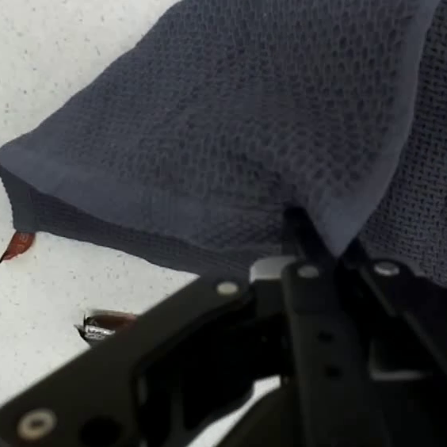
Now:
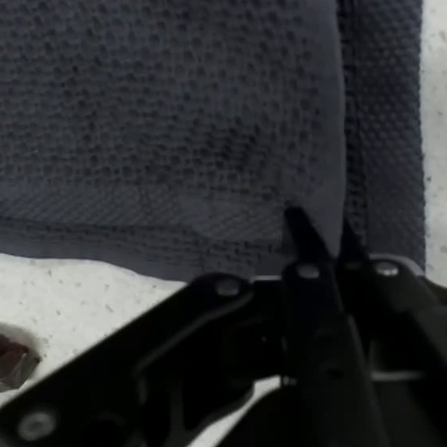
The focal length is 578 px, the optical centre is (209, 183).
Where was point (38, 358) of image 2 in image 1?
hidden
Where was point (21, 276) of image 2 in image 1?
hidden
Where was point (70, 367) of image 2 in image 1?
on the gripper
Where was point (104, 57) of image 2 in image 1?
[402, 228]
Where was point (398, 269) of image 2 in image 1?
on the gripper
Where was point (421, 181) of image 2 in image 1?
out of view
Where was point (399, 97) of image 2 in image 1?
out of view
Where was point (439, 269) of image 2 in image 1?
out of view
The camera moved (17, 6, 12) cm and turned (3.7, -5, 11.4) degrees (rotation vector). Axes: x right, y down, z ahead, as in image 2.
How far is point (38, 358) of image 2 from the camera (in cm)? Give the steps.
Match in image 1: hidden, so can't triangulate
Estimated depth: about 26.7 cm
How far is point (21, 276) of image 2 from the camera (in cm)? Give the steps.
Match in image 1: hidden, so can't triangulate
Estimated depth: about 25.0 cm
